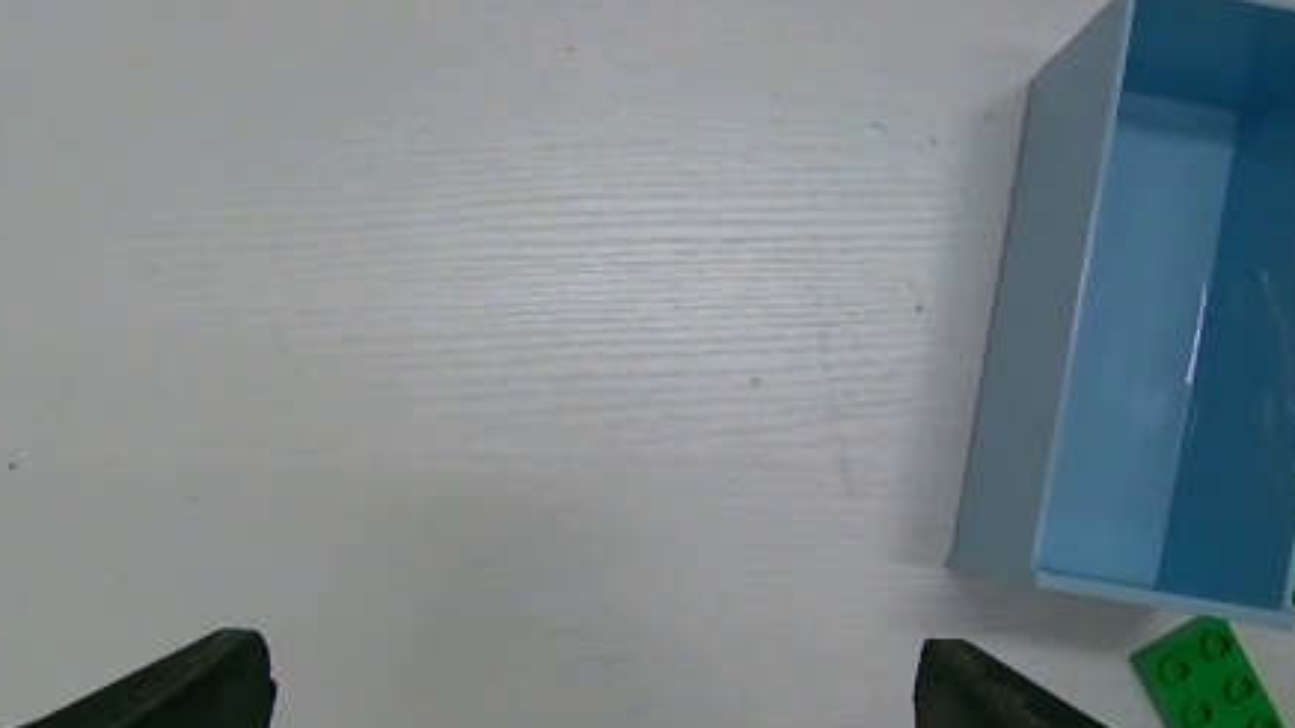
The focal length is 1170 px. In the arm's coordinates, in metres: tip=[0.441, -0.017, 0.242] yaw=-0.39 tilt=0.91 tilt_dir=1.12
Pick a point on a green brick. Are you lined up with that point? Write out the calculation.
Green brick: at (1195, 670)
Where the gripper would land, going straight down: (564, 600)
Gap right in the picture ≈ 0.205 m
Gap up in the picture ≈ -0.024 m
Picture right, in the arm's axes = (cos(yaw), sin(yaw)) = (cos(-0.39), sin(-0.39)) = (0.925, -0.380)
Picture up, in the arm's axes = (-sin(yaw), cos(yaw)) = (0.380, 0.925)
Move = gap right × picture right + gap up × picture up = 0.205 × (0.925, -0.380) + (-0.024) × (0.380, 0.925) = (0.181, -0.100) m
New position = tip + move = (0.441, -0.017) + (0.181, -0.100) = (0.622, -0.117) m
Length of the move = √(0.181² + (-0.100)²) = 0.207 m
Lined up (within 0.02 m)? 0.207 ≥ 0.02, so no
